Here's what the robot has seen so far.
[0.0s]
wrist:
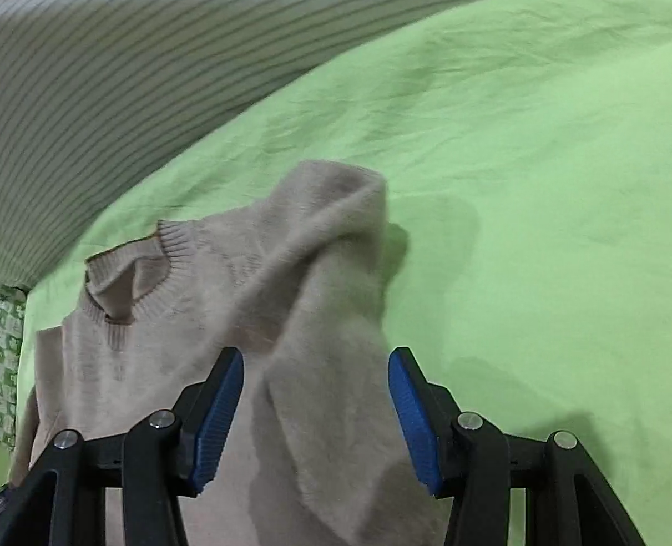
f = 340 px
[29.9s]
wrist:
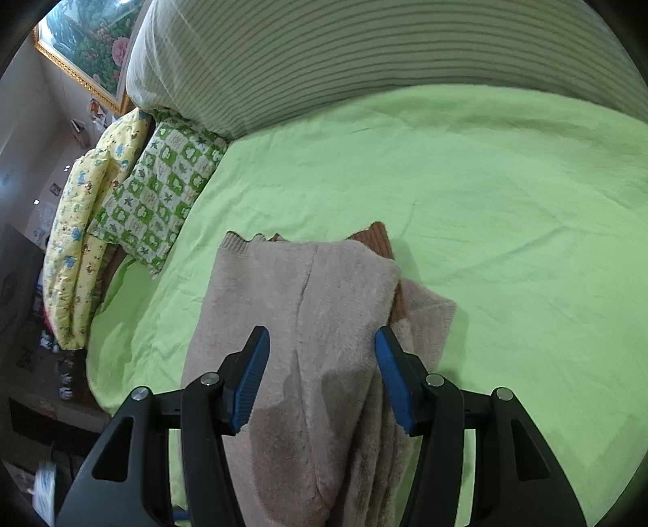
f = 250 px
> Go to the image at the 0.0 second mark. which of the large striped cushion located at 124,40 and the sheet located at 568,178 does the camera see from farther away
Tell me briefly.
The large striped cushion.
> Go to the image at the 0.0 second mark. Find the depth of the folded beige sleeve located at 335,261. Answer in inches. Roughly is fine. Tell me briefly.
Estimated at 6 in.
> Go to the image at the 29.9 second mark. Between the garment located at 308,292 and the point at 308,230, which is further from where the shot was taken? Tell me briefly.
I think the point at 308,230.
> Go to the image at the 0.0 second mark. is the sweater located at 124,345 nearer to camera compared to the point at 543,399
No.
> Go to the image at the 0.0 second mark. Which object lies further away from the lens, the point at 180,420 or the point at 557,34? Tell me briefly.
It would be the point at 557,34.
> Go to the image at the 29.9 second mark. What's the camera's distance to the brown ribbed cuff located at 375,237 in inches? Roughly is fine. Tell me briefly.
7 in, roughly.
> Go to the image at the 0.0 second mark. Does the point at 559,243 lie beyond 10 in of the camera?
No.
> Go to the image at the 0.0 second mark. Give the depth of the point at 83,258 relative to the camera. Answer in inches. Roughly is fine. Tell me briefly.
Around 12 in.
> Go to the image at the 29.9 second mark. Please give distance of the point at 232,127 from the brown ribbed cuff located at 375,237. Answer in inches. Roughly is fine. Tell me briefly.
roughly 14 in
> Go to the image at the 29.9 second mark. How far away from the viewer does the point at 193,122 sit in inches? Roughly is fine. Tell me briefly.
Looks like 15 in.
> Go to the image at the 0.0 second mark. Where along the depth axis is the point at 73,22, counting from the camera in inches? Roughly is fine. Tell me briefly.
I'd say 5 in.
